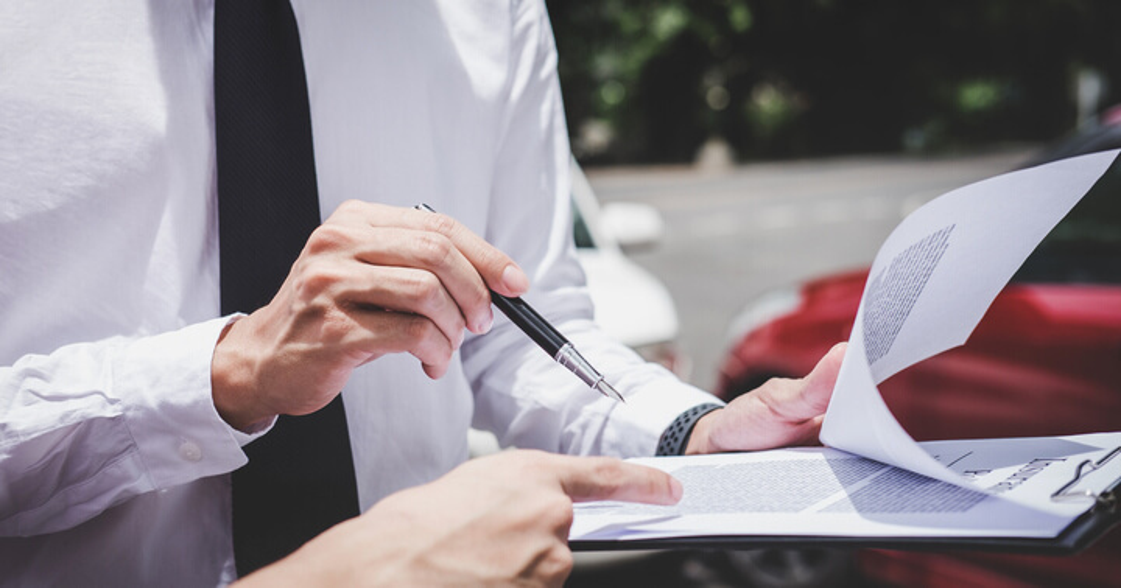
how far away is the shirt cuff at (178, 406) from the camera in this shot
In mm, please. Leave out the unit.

715

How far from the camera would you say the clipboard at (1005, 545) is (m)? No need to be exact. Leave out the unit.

0.63

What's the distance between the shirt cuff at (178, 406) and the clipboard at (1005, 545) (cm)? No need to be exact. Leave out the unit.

43

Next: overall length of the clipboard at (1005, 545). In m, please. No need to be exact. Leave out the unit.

0.26

